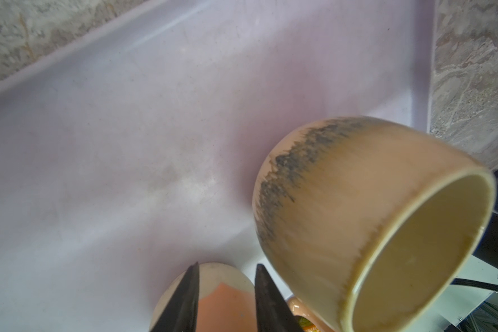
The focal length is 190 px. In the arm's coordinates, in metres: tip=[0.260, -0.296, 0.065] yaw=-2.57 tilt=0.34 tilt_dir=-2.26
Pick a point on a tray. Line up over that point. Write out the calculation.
Tray: pixel (115, 146)
Going straight down, the gripper lands at: (202, 214)
Error right in the picture: about -0.047 m
Error up in the picture: about 0.053 m
Picture right, in the arm's axes = (cos(yaw), sin(yaw)) = (cos(-2.57), sin(-2.57)) = (-0.841, -0.541)
Picture up, in the arm's axes = (-sin(yaw), cos(yaw)) = (0.541, -0.841)
Move = error right * picture right + error up * picture up = -0.047 * (-0.841, -0.541) + 0.053 * (0.541, -0.841) = (0.068, -0.019) m
Goal = tip + move = (0.260, -0.296) + (0.068, -0.019) = (0.328, -0.315) m
Length of the move = sqrt(0.068^2 + (-0.019)^2) = 0.071 m
Lined up to begin with (within 0.02 m)? 0.071 >= 0.02, so no
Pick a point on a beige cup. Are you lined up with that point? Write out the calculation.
Beige cup: pixel (373, 202)
Going straight down, the gripper lands at: (202, 214)
Error right in the picture: about 0.044 m
Error up in the picture: about 0.046 m
Picture right, in the arm's axes = (cos(yaw), sin(yaw)) = (cos(-2.57), sin(-2.57)) = (-0.841, -0.541)
Picture up, in the arm's axes = (-sin(yaw), cos(yaw)) = (0.541, -0.841)
Move = error right * picture right + error up * picture up = 0.044 * (-0.841, -0.541) + 0.046 * (0.541, -0.841) = (-0.012, -0.062) m
Goal = tip + move = (0.260, -0.296) + (-0.012, -0.062) = (0.248, -0.358) m
Length of the move = sqrt((-0.012)^2 + (-0.062)^2) = 0.063 m
Lined up (within 0.02 m)? 0.063 >= 0.02, so no
